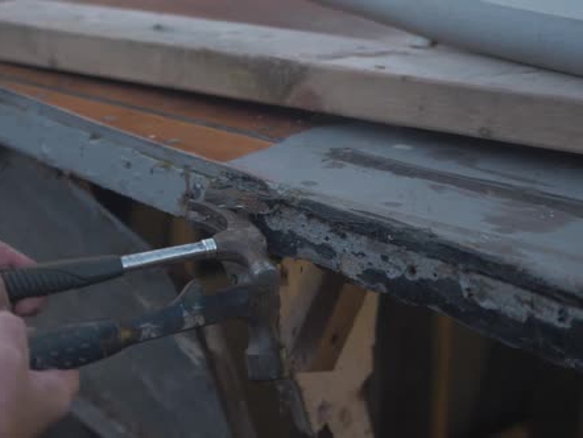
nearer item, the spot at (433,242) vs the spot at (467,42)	The spot at (433,242)
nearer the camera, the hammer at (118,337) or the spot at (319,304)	The hammer at (118,337)
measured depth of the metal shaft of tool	1.020 metres
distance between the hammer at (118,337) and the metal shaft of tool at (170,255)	0.077 metres
